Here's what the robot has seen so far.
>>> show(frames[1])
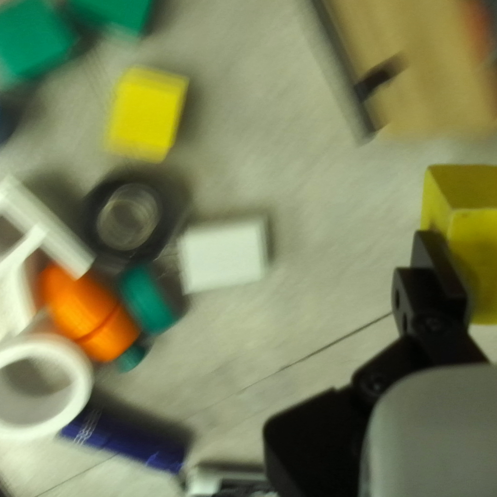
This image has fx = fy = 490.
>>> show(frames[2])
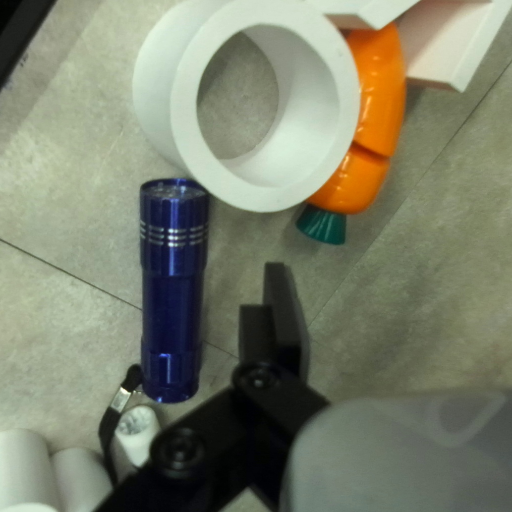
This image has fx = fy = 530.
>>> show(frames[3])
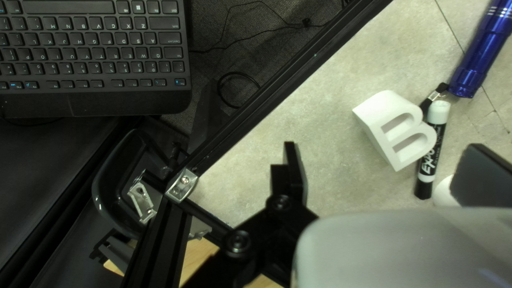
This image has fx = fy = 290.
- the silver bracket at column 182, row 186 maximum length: 0.037 meters
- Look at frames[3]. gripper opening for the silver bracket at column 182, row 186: 0.021 meters
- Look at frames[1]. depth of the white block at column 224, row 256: 0.328 meters
